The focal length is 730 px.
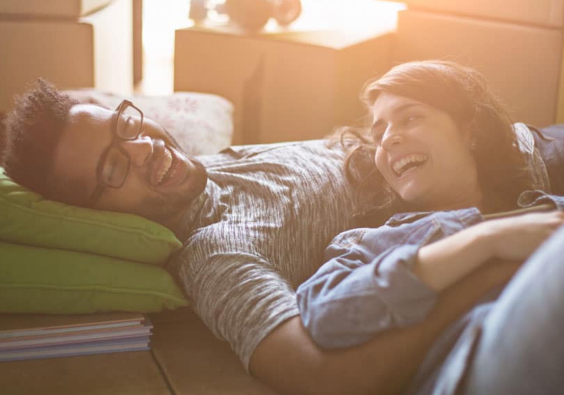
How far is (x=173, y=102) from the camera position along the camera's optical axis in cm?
221

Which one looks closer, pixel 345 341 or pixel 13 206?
pixel 345 341

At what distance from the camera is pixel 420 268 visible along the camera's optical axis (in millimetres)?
1025

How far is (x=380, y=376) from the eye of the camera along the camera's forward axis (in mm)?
1047

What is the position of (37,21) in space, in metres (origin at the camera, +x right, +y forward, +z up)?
(-0.78, 2.32, 0.56)

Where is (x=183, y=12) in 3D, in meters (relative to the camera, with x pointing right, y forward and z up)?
(-0.51, 3.81, 0.97)

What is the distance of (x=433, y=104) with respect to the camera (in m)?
1.45

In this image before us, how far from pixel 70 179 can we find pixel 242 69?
3.61 feet

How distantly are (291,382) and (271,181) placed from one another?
0.55 meters

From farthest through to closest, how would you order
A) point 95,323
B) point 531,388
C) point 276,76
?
1. point 276,76
2. point 95,323
3. point 531,388

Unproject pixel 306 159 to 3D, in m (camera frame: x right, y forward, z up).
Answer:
(0.06, 1.63, 0.09)

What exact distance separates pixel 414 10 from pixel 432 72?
36.6 inches

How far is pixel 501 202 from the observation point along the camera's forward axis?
4.68 ft

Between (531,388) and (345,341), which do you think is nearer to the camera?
(531,388)

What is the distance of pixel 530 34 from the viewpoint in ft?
6.74

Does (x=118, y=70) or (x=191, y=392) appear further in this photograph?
(x=118, y=70)

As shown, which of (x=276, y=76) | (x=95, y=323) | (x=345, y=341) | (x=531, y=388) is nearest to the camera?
(x=531, y=388)

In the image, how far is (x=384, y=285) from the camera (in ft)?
3.37

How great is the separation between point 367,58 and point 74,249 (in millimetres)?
1271

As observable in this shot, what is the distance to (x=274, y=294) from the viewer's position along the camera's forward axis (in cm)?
120

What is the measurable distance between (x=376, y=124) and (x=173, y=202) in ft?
1.46

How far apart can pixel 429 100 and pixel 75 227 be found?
2.40 feet

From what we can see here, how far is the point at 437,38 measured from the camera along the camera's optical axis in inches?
89.3
